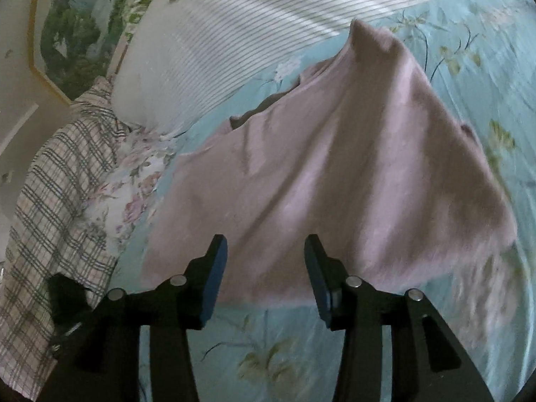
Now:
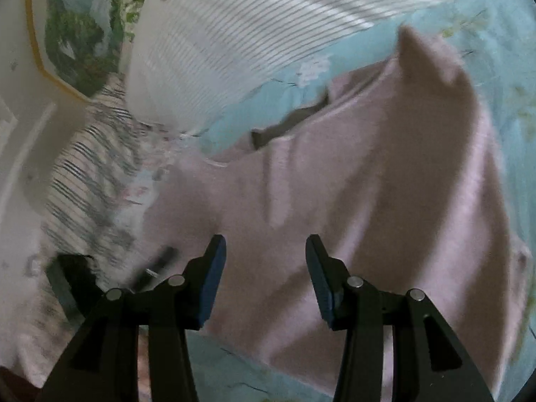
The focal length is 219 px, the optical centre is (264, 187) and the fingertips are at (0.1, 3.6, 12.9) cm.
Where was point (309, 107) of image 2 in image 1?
[283, 92]
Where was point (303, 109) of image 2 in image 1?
[277, 94]
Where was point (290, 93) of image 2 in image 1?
[267, 86]
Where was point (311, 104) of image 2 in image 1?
[285, 90]
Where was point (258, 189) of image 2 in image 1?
[238, 153]
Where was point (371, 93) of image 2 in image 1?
[332, 70]
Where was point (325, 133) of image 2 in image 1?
[295, 104]
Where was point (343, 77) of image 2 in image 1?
[311, 67]
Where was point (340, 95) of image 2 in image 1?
[308, 77]
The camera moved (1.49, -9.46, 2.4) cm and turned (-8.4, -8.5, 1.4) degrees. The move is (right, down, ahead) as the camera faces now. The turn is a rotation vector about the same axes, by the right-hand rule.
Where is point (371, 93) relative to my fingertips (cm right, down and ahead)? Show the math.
Same point in image 1: (332, 70)
Lens distortion: too large to triangulate
Depth ≈ 17.0 cm
Right of the camera ≈ 9.8 cm
Down from the camera ≈ -8.6 cm
Offset = (right, down, depth) - fingertips = (9.8, -8.6, 17.0) - (0.1, 3.6, 12.9) = (9.7, -12.2, 4.1) cm
Between the fingers? no
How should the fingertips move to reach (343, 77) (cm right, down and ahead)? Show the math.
Same point in image 1: (311, 67)
Lens distortion: too large to triangulate
Depth ≈ 21.2 cm
Right of the camera ≈ 8.9 cm
Down from the camera ≈ -12.3 cm
Offset = (right, down, depth) - fingertips = (8.9, -12.3, 21.2) - (0.1, 3.6, 12.9) = (8.8, -15.9, 8.3) cm
Between the fingers? no
